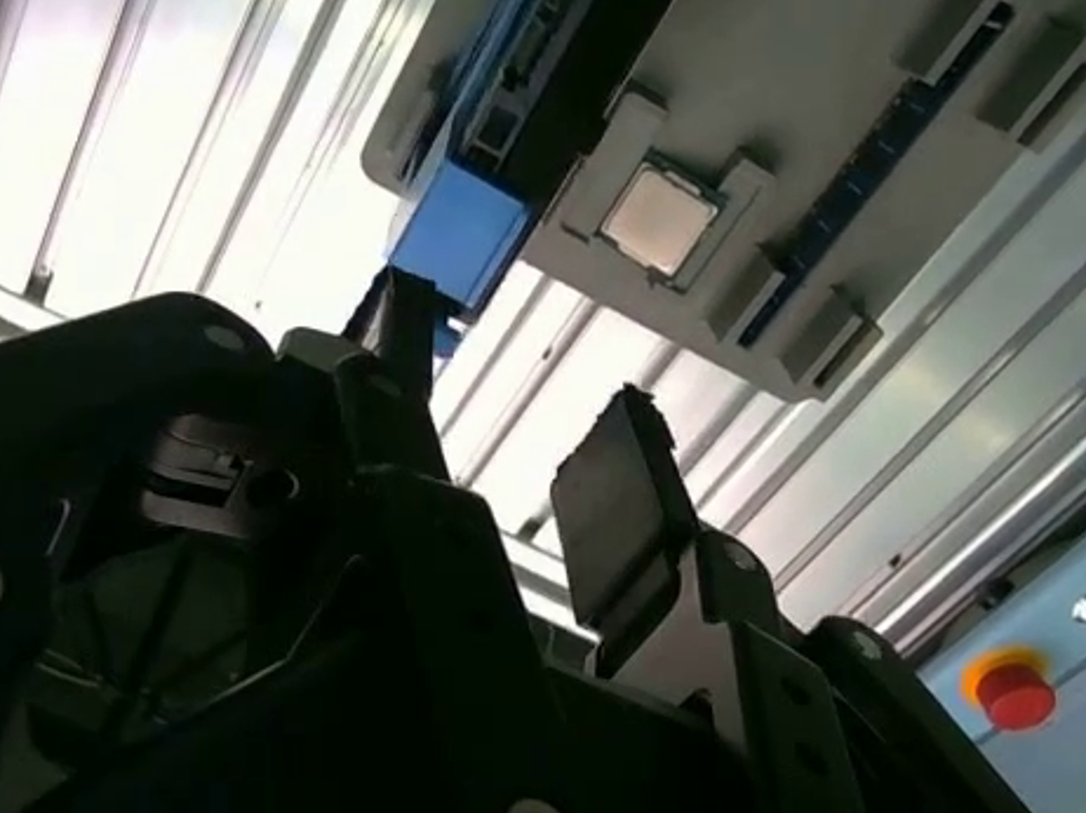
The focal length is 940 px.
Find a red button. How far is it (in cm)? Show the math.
Pixel: (1014, 694)
Endpoints: (997, 665), (1035, 728)
Apparent span = √((1035 - 997)² + (728 - 665)²) = 74 px
Physical span ≈ 3.1 cm
Depth = focal length × physical span / apparent span = 940 × 3.1 / 74 = 39.4 cm
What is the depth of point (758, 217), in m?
0.347
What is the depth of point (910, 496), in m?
0.421
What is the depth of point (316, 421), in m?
0.111
